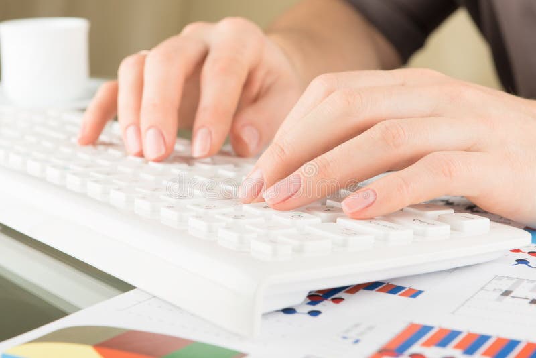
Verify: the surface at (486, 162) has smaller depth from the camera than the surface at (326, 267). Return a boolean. false
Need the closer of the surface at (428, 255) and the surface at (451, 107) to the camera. The nearer one is the surface at (428, 255).
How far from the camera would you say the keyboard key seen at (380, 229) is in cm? About 31.3 cm.
